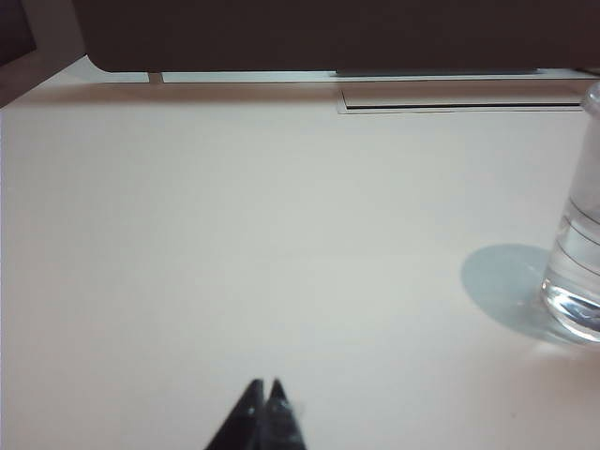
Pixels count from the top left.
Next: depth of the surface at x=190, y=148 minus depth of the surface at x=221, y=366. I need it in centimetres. The surface at x=190, y=148 is farther by 25.6cm.
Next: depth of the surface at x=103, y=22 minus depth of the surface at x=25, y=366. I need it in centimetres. The surface at x=103, y=22 is farther by 39.7cm.
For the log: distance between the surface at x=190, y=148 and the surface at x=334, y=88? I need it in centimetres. Somewhere around 29.7cm.
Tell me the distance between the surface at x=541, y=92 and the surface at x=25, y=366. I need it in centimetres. It comes to 75.4cm.
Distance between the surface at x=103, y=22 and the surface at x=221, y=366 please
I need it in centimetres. Around 62.2cm.
